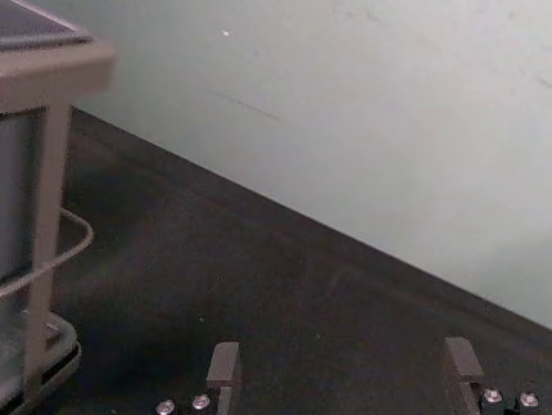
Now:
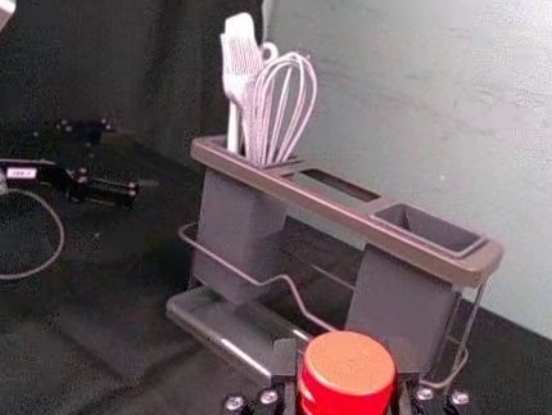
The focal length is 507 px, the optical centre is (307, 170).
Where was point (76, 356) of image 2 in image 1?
out of view
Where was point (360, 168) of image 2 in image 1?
[128, 21]
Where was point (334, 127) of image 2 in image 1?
out of view
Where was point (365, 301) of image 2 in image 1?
out of view
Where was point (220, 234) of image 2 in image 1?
out of view
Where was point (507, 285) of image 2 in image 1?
[297, 162]
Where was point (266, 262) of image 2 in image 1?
out of view
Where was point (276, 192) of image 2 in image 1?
out of view
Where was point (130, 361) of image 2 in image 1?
out of view
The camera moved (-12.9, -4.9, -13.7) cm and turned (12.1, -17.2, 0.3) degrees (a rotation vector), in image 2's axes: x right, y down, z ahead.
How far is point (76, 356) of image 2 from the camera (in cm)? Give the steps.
In image 1: out of view, so can't triangulate
Estimated depth ~ 37.3 cm
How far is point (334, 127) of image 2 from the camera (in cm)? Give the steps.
In image 1: out of view, so can't triangulate
Estimated depth ~ 97.7 cm
